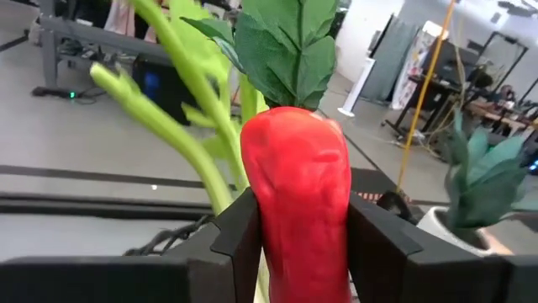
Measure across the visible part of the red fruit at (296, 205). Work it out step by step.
Physical size ≈ 2.9 cm
Endpoints: (260, 209), (348, 201)
Size in pixels = sqrt((348 - 260)^2 + (209 - 201)^2) = 88 px
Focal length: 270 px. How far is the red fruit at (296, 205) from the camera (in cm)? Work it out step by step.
Distance = focal length * physical size / size in pixels = 270 * 2.9 / 88 = 8.9 cm
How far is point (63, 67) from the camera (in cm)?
291.0
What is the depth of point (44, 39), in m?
2.42
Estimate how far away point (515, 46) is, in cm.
431.0
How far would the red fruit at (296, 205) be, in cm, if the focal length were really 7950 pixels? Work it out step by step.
Distance = focal length * physical size / size in pixels = 7950 * 2.9 / 88 = 262.0 cm
